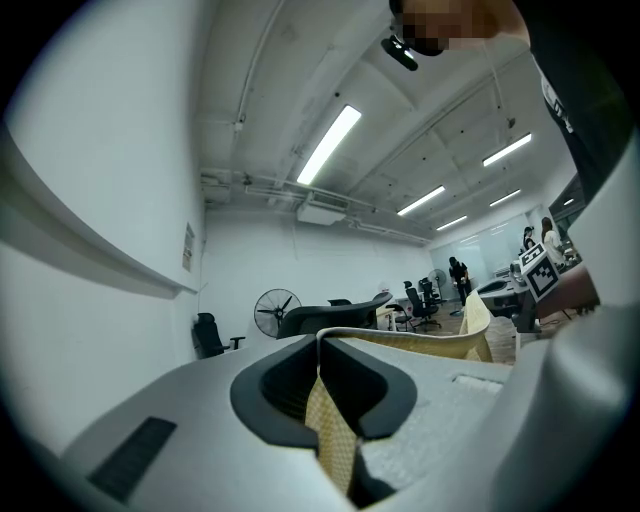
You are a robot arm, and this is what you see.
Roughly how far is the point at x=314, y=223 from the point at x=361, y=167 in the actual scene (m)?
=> 1.65
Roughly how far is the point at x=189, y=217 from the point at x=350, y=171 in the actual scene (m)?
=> 2.83
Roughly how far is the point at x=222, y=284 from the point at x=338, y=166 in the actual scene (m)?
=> 2.95
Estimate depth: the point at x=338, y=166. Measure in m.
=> 2.60
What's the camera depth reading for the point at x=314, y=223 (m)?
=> 3.62
